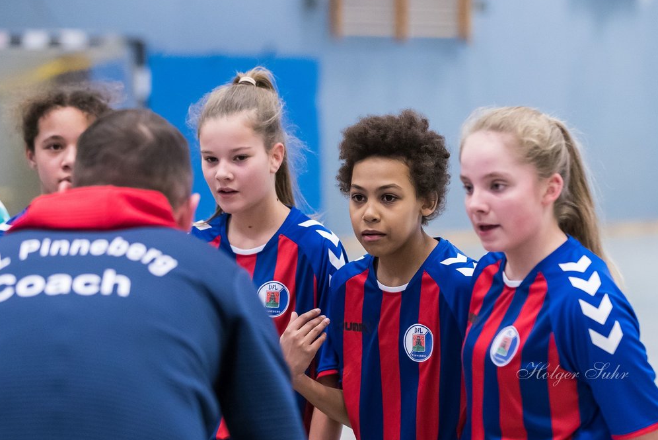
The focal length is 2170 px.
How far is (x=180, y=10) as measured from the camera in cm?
2413

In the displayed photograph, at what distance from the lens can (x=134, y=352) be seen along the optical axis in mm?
2765

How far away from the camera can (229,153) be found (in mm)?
5505

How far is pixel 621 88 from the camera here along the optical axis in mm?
31030

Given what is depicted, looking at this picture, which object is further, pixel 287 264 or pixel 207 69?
pixel 207 69

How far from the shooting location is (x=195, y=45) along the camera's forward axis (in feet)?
79.4

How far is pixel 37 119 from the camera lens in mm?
5880

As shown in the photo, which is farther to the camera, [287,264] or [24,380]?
[287,264]

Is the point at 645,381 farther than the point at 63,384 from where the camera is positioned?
Yes

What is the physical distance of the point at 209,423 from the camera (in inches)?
117

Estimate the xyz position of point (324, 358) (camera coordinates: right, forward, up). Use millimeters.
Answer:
(-12, 5323, -341)

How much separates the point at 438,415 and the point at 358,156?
740 mm

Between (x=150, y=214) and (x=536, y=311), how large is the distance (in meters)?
1.31

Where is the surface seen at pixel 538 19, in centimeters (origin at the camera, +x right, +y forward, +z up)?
(282, 2908, 269)

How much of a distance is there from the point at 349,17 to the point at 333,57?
52 cm

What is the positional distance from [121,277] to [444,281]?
2.22m

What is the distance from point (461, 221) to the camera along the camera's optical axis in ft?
92.4

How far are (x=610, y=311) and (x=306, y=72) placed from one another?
21.5 m

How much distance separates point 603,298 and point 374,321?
1.23 m

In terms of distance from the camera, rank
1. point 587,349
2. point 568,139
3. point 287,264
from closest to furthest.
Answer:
1. point 587,349
2. point 568,139
3. point 287,264

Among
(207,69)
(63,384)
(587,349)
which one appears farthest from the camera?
(207,69)

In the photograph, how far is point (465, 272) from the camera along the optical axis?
499 centimetres

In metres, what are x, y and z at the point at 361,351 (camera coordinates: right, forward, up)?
(0.08, 5.16, -0.31)
